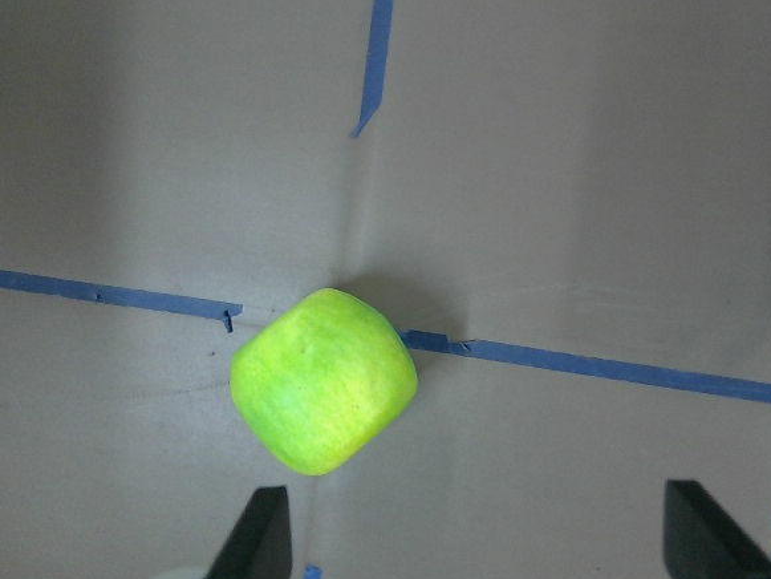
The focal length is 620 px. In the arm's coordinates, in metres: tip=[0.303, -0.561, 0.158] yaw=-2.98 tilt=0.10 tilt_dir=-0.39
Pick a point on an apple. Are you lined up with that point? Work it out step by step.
Apple: pixel (323, 380)
Going straight down, the gripper lands at: (479, 367)
Offset right in the picture ≈ -0.064 m
Offset up in the picture ≈ 0.008 m (measured in the arm's xy plane; from this camera angle, the point appears below the landing spot)
Picture right, in the arm's axes = (cos(yaw), sin(yaw)) = (cos(-2.98), sin(-2.98)) = (-0.987, -0.161)
Picture up, in the arm's axes = (-sin(yaw), cos(yaw)) = (0.161, -0.987)
Move = offset right × picture right + offset up × picture up = -0.064 × (-0.987, -0.161) + 0.008 × (0.161, -0.987) = (0.064, 0.002) m
Goal = tip + move = (0.303, -0.561) + (0.064, 0.002) = (0.367, -0.559) m
Distance to move = √(0.064² + 0.002²) = 0.064 m
Lined up (within 0.02 m)? 0.064 ≥ 0.02, so no
